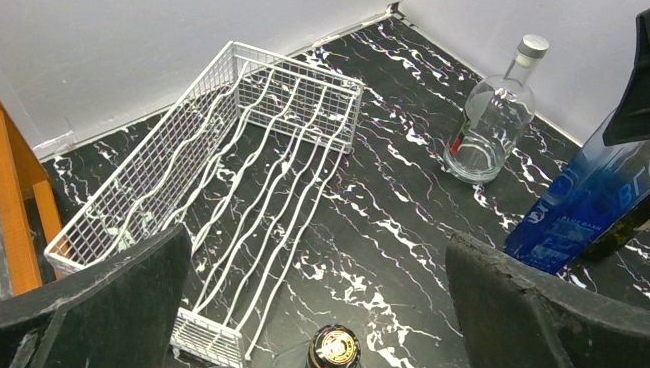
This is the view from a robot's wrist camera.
Estimate the camera's range to the spot at (399, 346). (in centimeters) Roughly is fine. Say it as you would aloud.
fifty-two centimetres

Estimate the camera's range to the spot at (338, 273). (in centimeters) Roughly is fine. Say it as you would aloud.
fifty-seven centimetres

Estimate the camera's range to the spot at (394, 35). (in centimeters) Roughly is fine. Say it as you would aloud.
ninety-two centimetres

Estimate the camera's range to the spot at (344, 332). (in centimeters) Roughly is fine. Say it as you would aloud.
twenty-four centimetres

Estimate the camera's range to the spot at (74, 88). (in centimeters) Roughly is fine. Say it as you would aloud.
sixty-three centimetres

Estimate the camera's range to the spot at (51, 278). (in centimeters) Roughly is fine. Say it as you would aloud.
fifty-one centimetres

